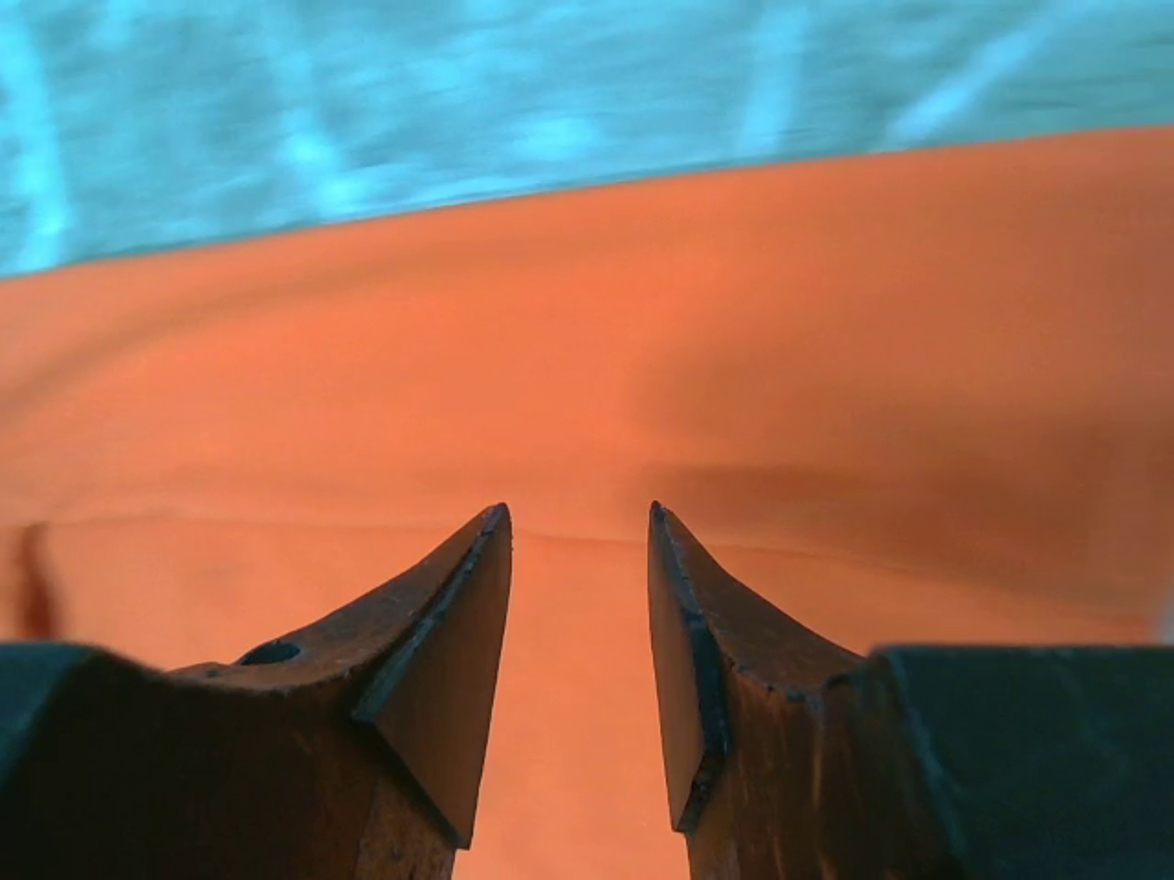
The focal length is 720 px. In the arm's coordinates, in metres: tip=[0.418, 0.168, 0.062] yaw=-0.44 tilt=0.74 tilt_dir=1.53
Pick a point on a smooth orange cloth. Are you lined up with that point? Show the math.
Smooth orange cloth: at (886, 371)
Where the gripper would land, going straight down: (640, 474)
Gap right in the picture ~ 0.059 m
Gap up in the picture ~ 0.030 m
Picture right, in the arm's axes = (cos(yaw), sin(yaw)) = (cos(-0.44), sin(-0.44)) = (0.905, -0.426)
Picture up, in the arm's axes = (-sin(yaw), cos(yaw)) = (0.426, 0.905)
Move = gap right * picture right + gap up * picture up = 0.059 * (0.905, -0.426) + 0.030 * (0.426, 0.905) = (0.066, 0.002) m
Goal = tip + move = (0.418, 0.168) + (0.066, 0.002) = (0.484, 0.170) m
Distance to move = sqrt(0.066**2 + 0.002**2) = 0.066 m
Lined up (within 0.02 m)? 0.066 >= 0.02, so no
